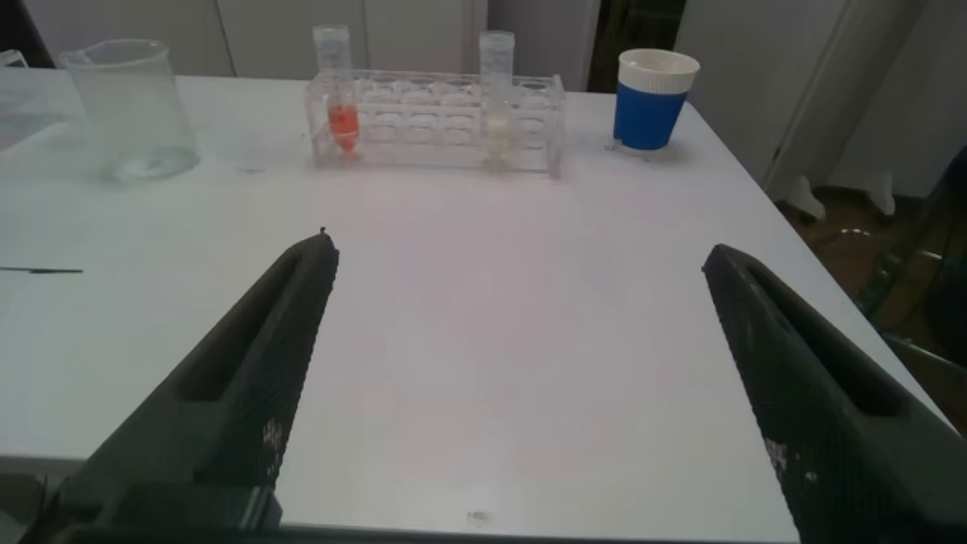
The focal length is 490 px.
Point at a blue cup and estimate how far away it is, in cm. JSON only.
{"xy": [656, 73], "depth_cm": 45.6}
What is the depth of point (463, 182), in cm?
46.2
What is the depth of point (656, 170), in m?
0.494
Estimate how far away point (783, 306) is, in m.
0.099
